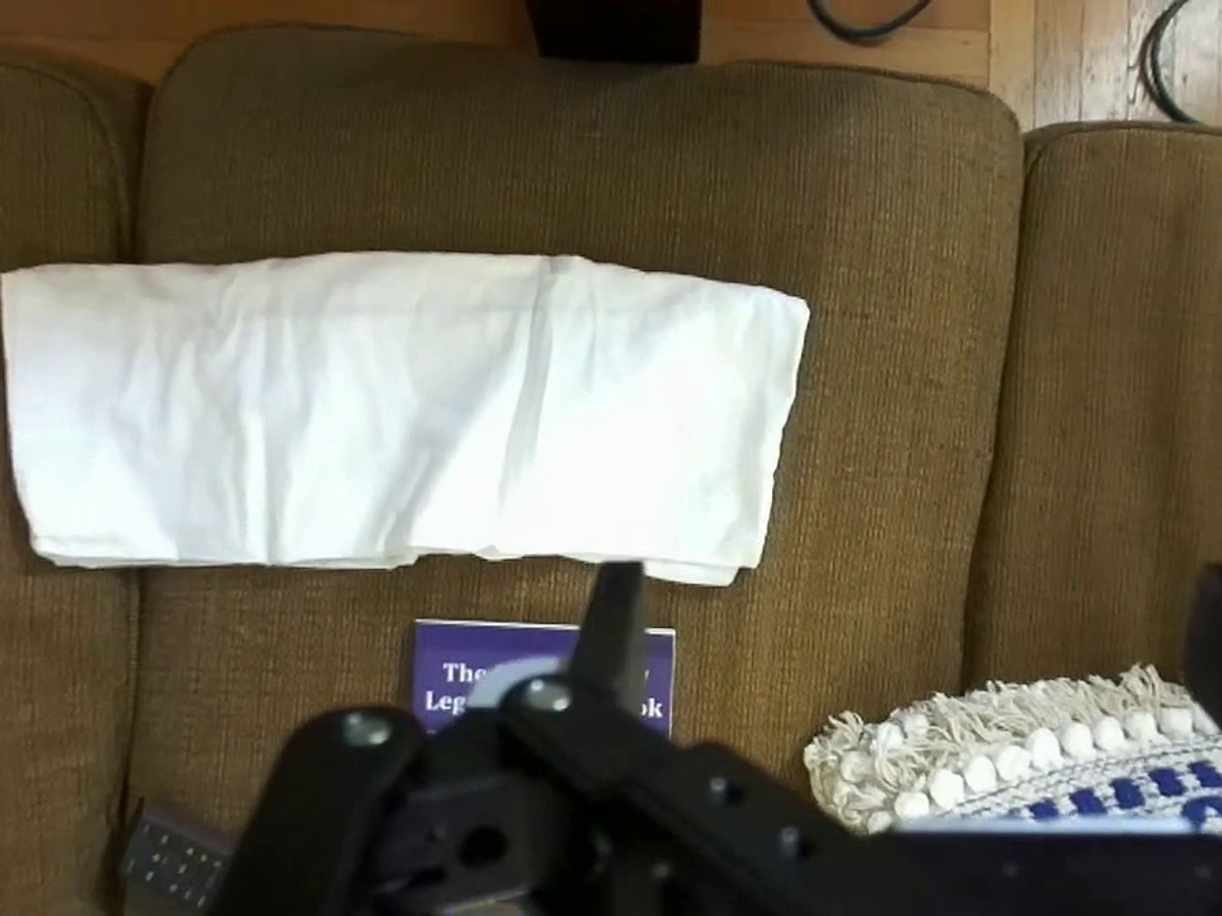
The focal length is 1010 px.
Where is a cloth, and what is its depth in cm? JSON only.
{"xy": [335, 409], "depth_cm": 59.1}
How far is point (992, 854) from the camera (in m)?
0.09
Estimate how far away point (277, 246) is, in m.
0.60
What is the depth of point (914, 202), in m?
0.62
